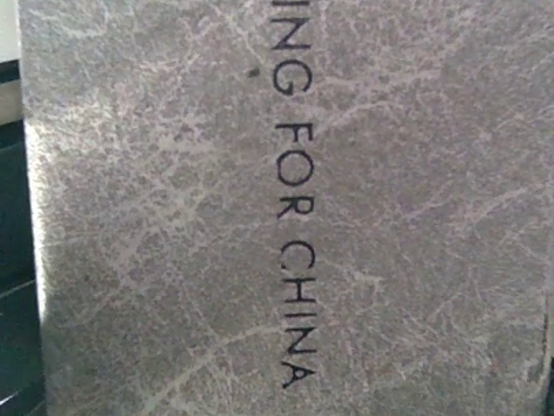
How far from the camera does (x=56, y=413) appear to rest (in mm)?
70

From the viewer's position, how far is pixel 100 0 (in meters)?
0.060

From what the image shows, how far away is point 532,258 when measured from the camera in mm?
67

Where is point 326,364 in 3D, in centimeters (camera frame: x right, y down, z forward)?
(0.6, 2.0, 6.9)

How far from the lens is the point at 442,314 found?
68 mm

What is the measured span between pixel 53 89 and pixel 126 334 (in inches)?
1.22

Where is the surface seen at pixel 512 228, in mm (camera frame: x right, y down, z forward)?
(29, 3, 66)

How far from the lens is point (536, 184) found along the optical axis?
0.213 ft

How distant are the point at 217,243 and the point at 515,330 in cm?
4.0

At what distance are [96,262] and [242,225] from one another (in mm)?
18

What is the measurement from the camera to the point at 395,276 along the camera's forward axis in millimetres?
67

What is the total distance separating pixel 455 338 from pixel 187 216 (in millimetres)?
37

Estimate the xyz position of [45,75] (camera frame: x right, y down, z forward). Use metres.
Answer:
(-0.027, -0.015, 0.062)

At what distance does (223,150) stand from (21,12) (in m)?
0.028

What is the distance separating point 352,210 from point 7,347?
3.33 inches

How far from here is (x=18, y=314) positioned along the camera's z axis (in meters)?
0.113

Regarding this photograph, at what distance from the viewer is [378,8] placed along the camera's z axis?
6.1 cm

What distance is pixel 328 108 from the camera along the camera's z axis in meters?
0.063
